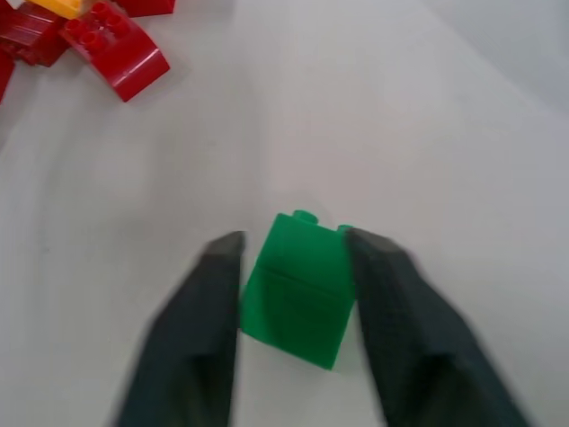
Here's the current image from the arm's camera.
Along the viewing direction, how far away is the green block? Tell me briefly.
Seen from the camera, the green block lies at a depth of 9.8 centimetres.
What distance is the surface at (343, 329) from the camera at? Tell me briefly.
The camera is separated from the surface at (343, 329) by 9.7 centimetres.
